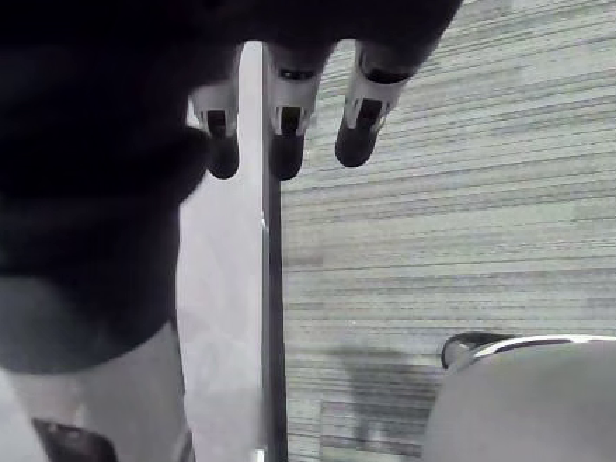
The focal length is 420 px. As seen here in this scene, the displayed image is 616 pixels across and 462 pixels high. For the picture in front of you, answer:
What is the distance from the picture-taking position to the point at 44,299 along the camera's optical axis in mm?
50

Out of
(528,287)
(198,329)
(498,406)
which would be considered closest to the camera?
(498,406)

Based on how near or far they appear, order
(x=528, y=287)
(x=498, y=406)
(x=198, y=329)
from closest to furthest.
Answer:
(x=498, y=406) < (x=198, y=329) < (x=528, y=287)

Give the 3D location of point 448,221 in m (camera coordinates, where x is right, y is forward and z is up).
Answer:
(0.209, 0.687, 0.013)

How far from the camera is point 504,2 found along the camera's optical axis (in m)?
0.749

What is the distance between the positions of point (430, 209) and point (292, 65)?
605 mm

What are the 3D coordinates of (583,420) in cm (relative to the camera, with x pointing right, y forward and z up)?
(8.9, 14.7, -6.2)

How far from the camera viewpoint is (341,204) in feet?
2.479

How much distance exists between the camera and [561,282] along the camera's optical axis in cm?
61.1

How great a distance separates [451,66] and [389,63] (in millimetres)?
709

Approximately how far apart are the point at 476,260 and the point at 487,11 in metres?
0.404

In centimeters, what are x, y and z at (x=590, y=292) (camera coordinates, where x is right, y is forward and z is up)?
(35.8, 59.7, -8.2)

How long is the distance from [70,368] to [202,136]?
0.130ft

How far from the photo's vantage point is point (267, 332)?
673 mm

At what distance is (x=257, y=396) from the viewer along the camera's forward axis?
0.609 meters

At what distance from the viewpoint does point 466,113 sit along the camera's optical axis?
723 mm

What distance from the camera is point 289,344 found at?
28.35 inches

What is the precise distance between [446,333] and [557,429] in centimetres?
51.4

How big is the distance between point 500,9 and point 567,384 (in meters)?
0.739

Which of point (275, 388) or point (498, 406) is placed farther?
point (275, 388)

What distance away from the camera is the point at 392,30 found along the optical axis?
8.2 cm

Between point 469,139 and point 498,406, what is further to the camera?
point 469,139

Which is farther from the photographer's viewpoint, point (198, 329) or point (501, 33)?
point (501, 33)
